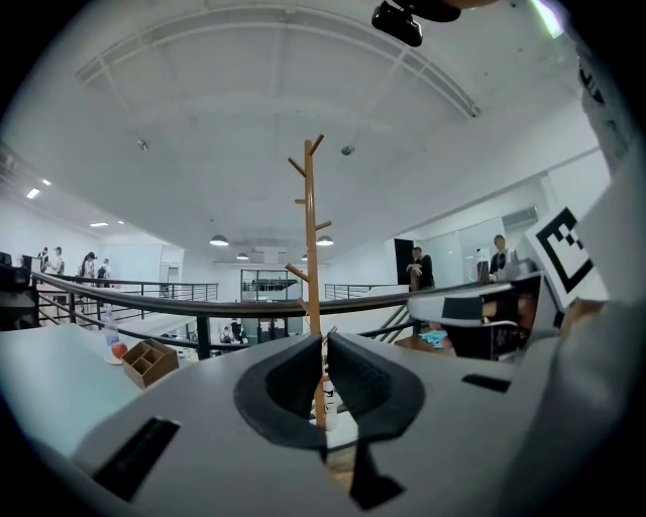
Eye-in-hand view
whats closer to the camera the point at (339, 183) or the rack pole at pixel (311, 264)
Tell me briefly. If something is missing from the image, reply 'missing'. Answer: Closer: the rack pole at pixel (311, 264)
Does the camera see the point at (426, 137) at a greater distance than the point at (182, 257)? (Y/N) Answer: N
